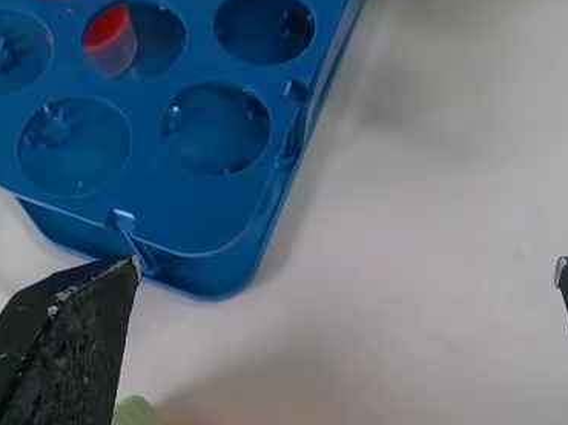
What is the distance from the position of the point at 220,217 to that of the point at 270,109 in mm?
32

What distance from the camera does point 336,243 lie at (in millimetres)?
194

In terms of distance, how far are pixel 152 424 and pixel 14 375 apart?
0.096 metres

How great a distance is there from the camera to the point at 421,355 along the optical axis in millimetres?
179

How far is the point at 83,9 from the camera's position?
171 mm

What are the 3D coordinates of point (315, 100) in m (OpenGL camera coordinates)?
(0.010, 0.036, -0.197)

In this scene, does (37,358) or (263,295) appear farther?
(263,295)

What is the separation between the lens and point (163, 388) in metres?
0.176

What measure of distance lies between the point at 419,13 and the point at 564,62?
56 millimetres

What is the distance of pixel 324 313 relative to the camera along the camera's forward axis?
0.185 metres

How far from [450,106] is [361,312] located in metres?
0.081

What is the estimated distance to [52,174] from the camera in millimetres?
161

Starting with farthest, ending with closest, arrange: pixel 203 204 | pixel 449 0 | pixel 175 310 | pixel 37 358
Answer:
pixel 449 0 → pixel 175 310 → pixel 203 204 → pixel 37 358

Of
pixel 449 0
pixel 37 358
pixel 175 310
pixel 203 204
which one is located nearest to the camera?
pixel 37 358

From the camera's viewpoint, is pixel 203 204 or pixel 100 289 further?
pixel 203 204

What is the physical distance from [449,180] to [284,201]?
0.055 meters

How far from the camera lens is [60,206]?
152mm

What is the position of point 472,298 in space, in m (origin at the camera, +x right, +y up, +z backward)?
(0.058, -0.027, -0.186)

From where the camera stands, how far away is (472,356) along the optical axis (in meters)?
0.178

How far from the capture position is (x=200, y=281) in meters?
0.186

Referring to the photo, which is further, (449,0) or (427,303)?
(449,0)

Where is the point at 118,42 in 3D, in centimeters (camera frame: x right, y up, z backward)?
(-4.9, 5.0, -18.1)
